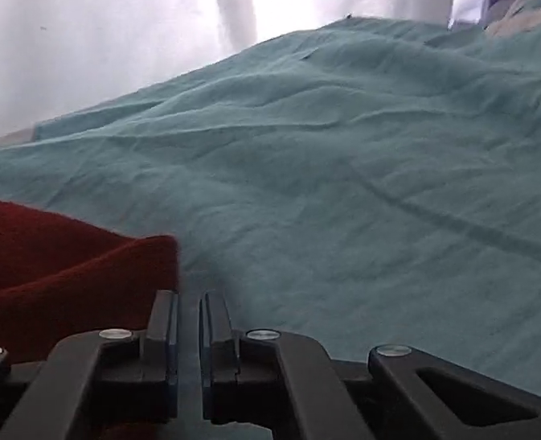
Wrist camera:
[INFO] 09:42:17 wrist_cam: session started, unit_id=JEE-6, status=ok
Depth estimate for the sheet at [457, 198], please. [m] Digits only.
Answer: 0.214
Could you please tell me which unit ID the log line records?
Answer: The log line records the unit ID as JEE-6.
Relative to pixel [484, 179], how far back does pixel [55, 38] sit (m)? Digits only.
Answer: 0.120
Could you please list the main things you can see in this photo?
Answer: Gripper jaws, red cloth, blue-green fabric, pale backdrop
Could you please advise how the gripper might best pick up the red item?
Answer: Pinch an edge gently, then lift slowly
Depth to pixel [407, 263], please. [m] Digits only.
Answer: 0.200
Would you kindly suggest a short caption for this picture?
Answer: Gripper beside red cloth on rumpled fabric
